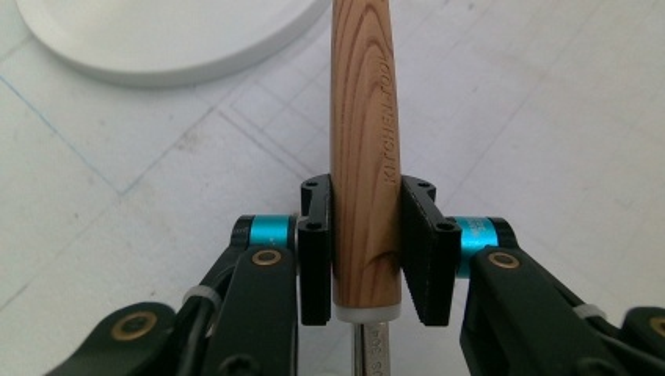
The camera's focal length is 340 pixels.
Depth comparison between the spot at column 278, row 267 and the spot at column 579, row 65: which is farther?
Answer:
spot at column 579, row 65
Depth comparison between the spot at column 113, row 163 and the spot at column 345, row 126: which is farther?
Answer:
spot at column 113, row 163
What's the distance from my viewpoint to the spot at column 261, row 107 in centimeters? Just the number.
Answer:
18.0
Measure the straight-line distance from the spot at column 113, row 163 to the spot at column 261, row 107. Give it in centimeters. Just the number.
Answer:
8.0
